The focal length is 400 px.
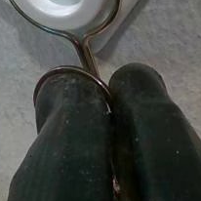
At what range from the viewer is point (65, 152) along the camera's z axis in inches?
2.53

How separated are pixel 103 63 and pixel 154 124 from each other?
0.143 ft

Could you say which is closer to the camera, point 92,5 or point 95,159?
point 95,159

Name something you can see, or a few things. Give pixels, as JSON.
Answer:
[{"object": "key ring", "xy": [63, 69]}]

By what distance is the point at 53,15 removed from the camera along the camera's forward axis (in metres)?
0.100

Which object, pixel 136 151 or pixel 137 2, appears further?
pixel 137 2

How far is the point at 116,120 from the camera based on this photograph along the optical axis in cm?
9.5

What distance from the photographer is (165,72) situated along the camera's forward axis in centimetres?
11.2

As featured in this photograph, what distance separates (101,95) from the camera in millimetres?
100

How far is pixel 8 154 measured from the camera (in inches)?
7.08

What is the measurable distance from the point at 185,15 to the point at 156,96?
0.021 meters

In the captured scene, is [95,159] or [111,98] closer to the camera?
[95,159]

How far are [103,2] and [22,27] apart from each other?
1.51 inches

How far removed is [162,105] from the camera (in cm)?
8.8

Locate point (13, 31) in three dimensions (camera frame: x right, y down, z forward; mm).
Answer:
(-29, -23, 125)

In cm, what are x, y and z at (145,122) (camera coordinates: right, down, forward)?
(0.9, 0.4, 7.9)

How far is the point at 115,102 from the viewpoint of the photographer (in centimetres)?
10.0
